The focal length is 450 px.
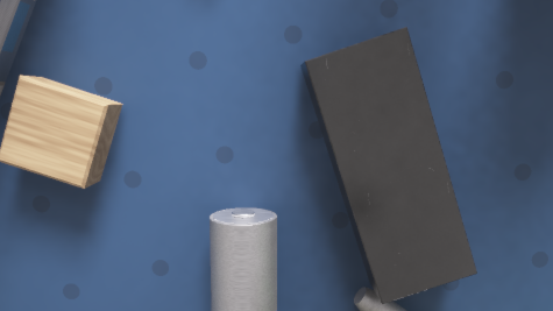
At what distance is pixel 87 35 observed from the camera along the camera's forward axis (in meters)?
0.177

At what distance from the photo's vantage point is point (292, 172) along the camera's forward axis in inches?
7.32

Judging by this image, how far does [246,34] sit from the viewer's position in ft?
0.586

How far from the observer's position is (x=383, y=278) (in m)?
0.169

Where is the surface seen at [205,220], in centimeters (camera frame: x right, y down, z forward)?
(-2.9, 2.7, 18.8)

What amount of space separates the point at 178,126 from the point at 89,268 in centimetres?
7.1

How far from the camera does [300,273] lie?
0.191 meters

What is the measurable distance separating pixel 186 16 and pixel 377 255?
0.117 meters

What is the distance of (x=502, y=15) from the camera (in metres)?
0.180

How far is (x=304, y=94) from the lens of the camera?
0.182 m

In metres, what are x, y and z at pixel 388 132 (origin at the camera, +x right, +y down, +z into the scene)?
(0.040, -0.008, 0.162)

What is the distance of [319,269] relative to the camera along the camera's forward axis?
19.1 centimetres
